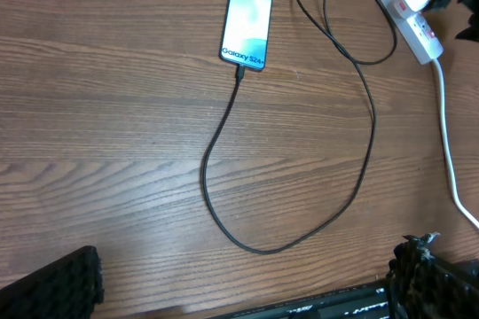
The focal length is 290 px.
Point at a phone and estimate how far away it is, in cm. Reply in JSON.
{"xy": [248, 17], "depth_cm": 47.4}
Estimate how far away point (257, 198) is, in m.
0.420
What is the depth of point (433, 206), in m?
0.540
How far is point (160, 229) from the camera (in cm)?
36.6
